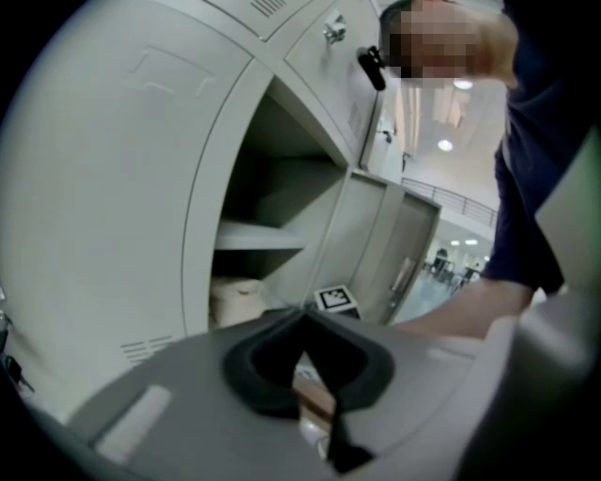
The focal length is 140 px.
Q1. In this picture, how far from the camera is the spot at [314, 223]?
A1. 36.5 centimetres

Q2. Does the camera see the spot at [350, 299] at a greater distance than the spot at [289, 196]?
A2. no

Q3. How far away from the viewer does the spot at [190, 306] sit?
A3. 12.6 centimetres

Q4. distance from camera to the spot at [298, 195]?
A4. 39.7 centimetres

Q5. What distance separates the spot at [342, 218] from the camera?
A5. 32.5 centimetres

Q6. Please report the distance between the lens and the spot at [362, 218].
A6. 31.0 centimetres

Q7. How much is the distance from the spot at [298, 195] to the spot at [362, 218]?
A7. 19.1 centimetres

